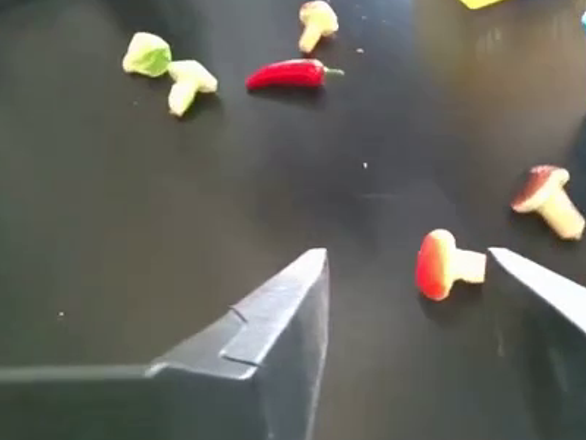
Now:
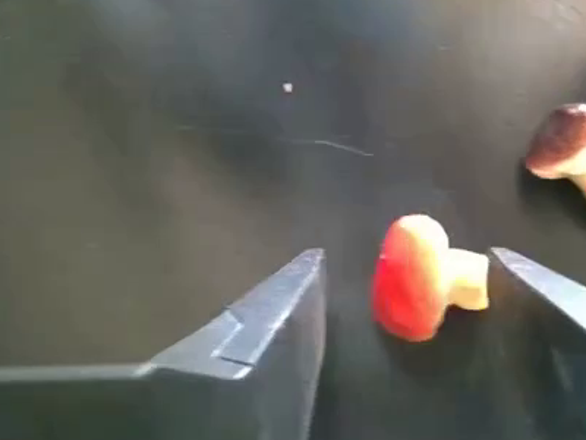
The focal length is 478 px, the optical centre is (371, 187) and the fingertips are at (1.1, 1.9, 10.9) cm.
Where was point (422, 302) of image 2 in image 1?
[440, 272]
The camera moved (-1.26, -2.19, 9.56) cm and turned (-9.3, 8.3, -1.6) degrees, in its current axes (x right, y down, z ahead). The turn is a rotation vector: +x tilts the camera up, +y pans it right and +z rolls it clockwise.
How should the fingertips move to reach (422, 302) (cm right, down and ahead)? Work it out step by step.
Match in image 1: (440, 272)
Lens distortion: small
With the camera's turn undone = (440, 272) rotated by (9.3, -8.3, 1.6) degrees = (368, 194)
Parallax in y = 194 - 302 = -108 px
Pixels from centre = 194 - 187 = 7 px
Depth = (focal length × move down - pixels from centre × move ahead) / parallax = (478 × (-2.19) - 7 × 9.56) / (-108) = (-1046.82 - 66.92) / (-108) = -1113.74 / (-108) = 10.3 cm
Right of the camera = (x - centre x) × depth / focal length = (422 - 371) × 10.3 / 478 = 1.1 cm
Down from the camera = (y - centre y) × depth / focal length = (302 - 187) × 10.3 / 478 = 2.5 cm
Offset = (right, down, depth) - fingertips = (1.1, 2.5, 10.3) - (1.1, 1.9, 10.9) = (0.0, 0.6, -0.6) cm
Between the fingers? yes
